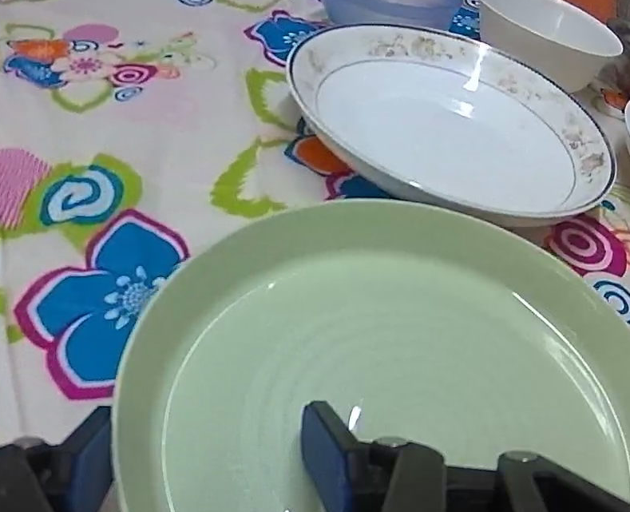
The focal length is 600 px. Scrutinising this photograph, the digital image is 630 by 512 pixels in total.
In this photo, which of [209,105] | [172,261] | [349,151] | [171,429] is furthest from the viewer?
[209,105]

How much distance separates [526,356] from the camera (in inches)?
7.42

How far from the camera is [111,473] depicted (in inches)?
4.85

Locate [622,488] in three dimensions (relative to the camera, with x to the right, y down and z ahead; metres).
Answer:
(0.098, 0.070, 0.158)

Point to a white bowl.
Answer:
(548, 33)

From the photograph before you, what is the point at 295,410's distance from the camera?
0.16 meters

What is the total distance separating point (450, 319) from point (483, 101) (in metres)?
0.20

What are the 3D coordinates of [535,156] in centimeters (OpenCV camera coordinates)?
(12.4, -5.5, 31.3)

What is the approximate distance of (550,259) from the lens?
0.20m

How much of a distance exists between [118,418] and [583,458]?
0.14 m

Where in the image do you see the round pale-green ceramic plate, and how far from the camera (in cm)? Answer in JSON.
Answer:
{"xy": [404, 365], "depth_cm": 17.9}

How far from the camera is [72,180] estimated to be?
241mm

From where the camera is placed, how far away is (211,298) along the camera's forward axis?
0.566ft

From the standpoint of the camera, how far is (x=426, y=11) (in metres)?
0.35

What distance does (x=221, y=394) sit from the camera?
160mm

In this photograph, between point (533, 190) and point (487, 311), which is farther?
point (533, 190)

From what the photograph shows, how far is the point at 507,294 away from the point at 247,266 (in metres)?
0.09

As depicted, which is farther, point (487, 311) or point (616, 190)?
point (616, 190)

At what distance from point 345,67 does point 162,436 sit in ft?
0.79
